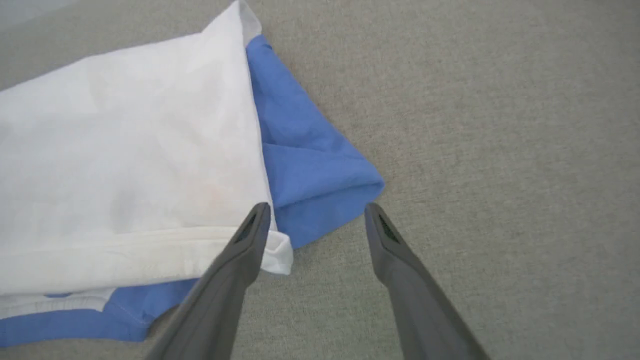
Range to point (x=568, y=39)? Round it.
Roughly 17 centimeters
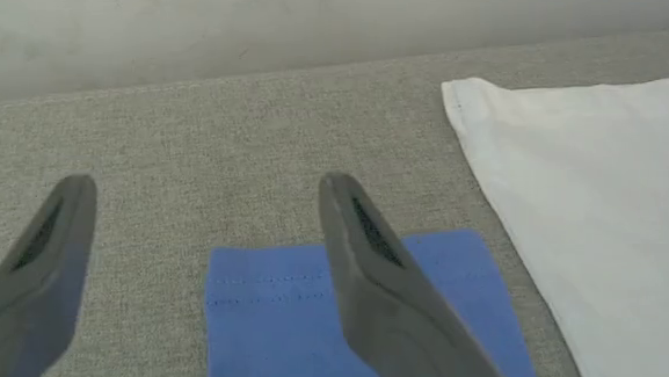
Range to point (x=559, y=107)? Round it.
Roughly 27 centimeters
